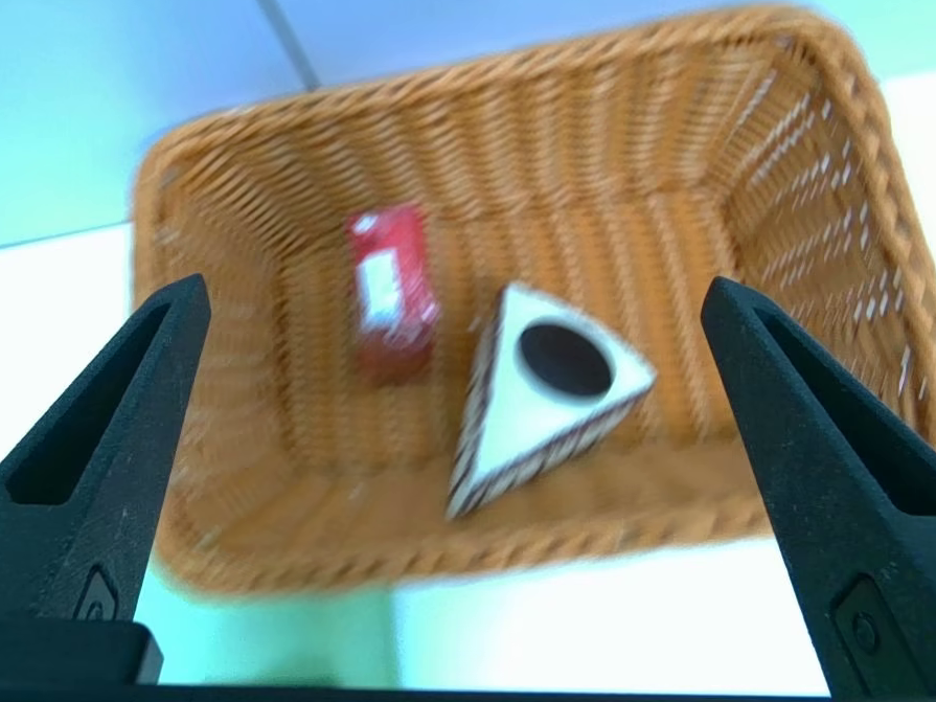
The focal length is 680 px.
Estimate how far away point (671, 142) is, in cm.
30.6
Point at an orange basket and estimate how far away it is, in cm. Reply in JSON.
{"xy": [633, 161], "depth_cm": 31.5}
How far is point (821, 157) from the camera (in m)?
0.259
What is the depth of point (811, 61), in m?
0.254
